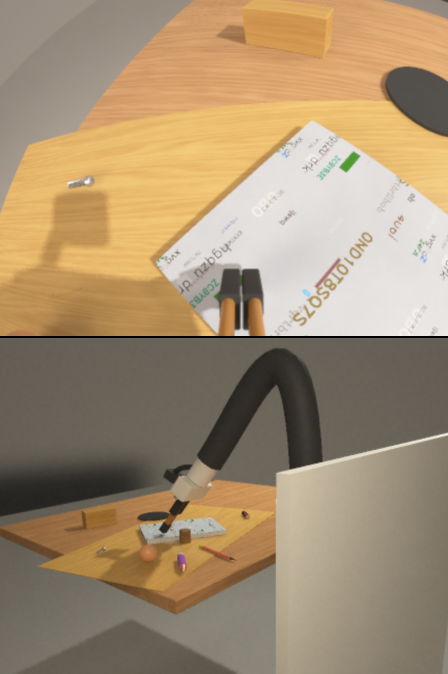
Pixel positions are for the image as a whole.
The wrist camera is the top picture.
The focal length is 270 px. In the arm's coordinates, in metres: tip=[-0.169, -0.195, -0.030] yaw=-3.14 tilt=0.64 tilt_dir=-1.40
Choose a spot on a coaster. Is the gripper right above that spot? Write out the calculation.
Coaster: at (429, 101)
Going straight down, the gripper lands at: (243, 287)
Offset right in the picture ~ 0.177 m
Offset up in the picture ~ 0.152 m
Picture right, in the arm's axes = (cos(yaw), sin(yaw)) = (cos(-3.14), sin(-3.14)) = (-1.000, -0.002)
Picture up, in the arm's axes = (-sin(yaw), cos(yaw)) = (0.002, -1.000)
Move = offset right * picture right + offset up * picture up = 0.177 * (-1.000, -0.002) + 0.152 * (0.002, -1.000) = (-0.177, -0.152) m
Goal = tip + move = (-0.169, -0.195) + (-0.177, -0.152) = (-0.346, -0.347) m
Distance to move = sqrt((-0.177)**2 + (-0.152)**2) = 0.233 m
Lined up (within 0.02 m)? 0.233 >= 0.02, so no
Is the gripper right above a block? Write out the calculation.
Block: at (288, 25)
Going straight down, the gripper lands at: (243, 287)
Offset right in the picture ~ 0.048 m
Offset up in the picture ~ 0.242 m
Picture right, in the arm's axes = (cos(yaw), sin(yaw)) = (cos(-3.14), sin(-3.14)) = (-1.000, -0.002)
Picture up, in the arm's axes = (-sin(yaw), cos(yaw)) = (0.002, -1.000)
Move = offset right * picture right + offset up * picture up = 0.048 * (-1.000, -0.002) + 0.242 * (0.002, -1.000) = (-0.048, -0.242) m
Goal = tip + move = (-0.169, -0.195) + (-0.048, -0.242) = (-0.217, -0.437) m
Distance to move = sqrt((-0.048)**2 + (-0.242)**2) = 0.247 m
Lined up (within 0.02 m)? 0.247 >= 0.02, so no
